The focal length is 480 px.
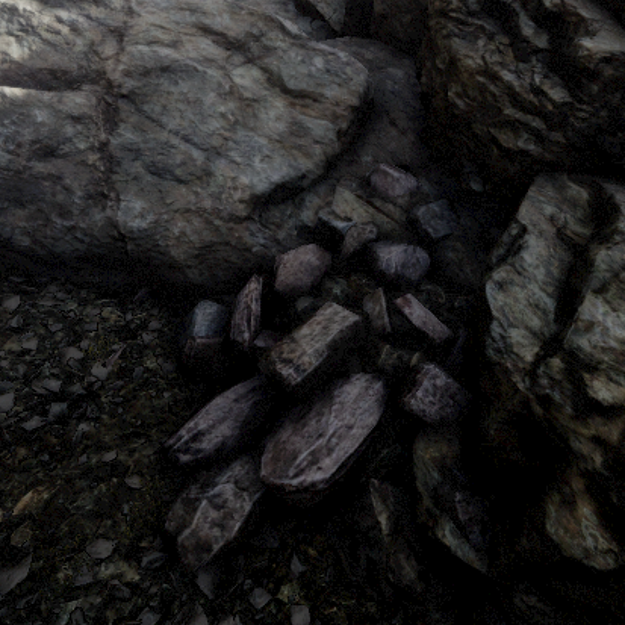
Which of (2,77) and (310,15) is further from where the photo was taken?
(310,15)

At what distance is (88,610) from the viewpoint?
3813mm

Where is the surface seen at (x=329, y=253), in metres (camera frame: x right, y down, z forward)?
(0.23, -0.73, 5.85)

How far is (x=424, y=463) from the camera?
4090 millimetres

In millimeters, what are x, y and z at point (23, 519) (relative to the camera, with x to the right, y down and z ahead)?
(-2184, 1582, 4200)

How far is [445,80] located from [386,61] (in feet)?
8.23

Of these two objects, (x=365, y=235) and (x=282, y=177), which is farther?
(x=282, y=177)

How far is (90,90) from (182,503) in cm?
470

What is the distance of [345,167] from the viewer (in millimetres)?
6469

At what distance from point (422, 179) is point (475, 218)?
93cm

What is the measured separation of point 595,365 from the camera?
3028 millimetres

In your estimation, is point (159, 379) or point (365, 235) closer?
point (159, 379)

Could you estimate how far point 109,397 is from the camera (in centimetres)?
511

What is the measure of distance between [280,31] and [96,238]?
348 centimetres

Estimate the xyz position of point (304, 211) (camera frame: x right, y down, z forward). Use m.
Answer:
(-0.06, -1.31, 6.16)

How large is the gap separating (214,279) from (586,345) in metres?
4.25

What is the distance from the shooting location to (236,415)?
4.79 metres

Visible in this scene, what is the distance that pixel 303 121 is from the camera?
20.6 feet

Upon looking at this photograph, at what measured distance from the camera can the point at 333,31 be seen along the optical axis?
29.2ft

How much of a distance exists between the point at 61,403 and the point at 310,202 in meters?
3.45

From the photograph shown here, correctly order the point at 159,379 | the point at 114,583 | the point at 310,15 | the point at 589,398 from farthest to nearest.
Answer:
the point at 310,15 → the point at 159,379 → the point at 114,583 → the point at 589,398

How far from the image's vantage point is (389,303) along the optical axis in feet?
17.1

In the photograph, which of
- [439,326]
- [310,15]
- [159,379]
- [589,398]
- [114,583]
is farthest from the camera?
[310,15]
